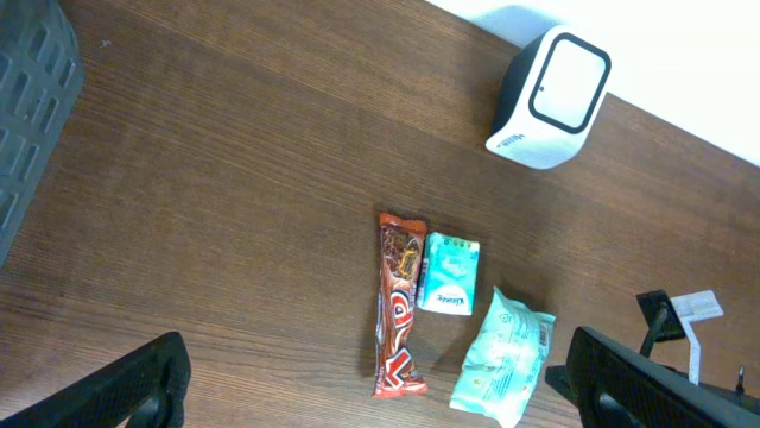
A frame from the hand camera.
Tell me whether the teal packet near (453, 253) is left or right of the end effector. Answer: Right.
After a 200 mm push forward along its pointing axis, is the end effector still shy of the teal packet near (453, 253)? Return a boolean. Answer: True
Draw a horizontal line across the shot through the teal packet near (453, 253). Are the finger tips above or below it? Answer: Below.
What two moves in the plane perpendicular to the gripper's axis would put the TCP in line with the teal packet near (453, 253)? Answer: Right 71 mm; down 129 mm.
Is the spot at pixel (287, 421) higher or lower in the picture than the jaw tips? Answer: Lower.
